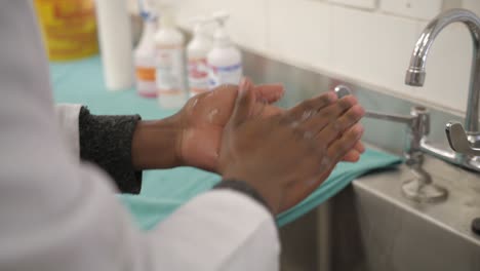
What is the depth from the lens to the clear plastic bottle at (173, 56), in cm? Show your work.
Edges: (167, 3), (173, 109)
Physical span parallel to the image plane ≈ 18.0 cm
Apparent span = √((173 - 167)² + (109 - 3)²) = 106 px
Focal length ≈ 1150 px
Distance = focal length × physical span / apparent span = 1150 × 18.0 / 106 = 195.3 cm
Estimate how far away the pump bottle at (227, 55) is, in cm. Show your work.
Edges: (220, 12), (226, 84)
Physical span parallel to the image plane ≈ 11.7 cm
Apparent span = √((226 - 220)² + (84 - 12)²) = 72 px
Distance = focal length × physical span / apparent span = 1150 × 11.7 / 72 = 186.9 cm
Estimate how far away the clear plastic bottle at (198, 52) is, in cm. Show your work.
Edges: (200, 17), (195, 95)
Physical span parallel to the image plane ≈ 13.0 cm
Apparent span = √((200 - 195)² + (95 - 17)²) = 78 px
Distance = focal length × physical span / apparent span = 1150 × 13.0 / 78 = 191.7 cm
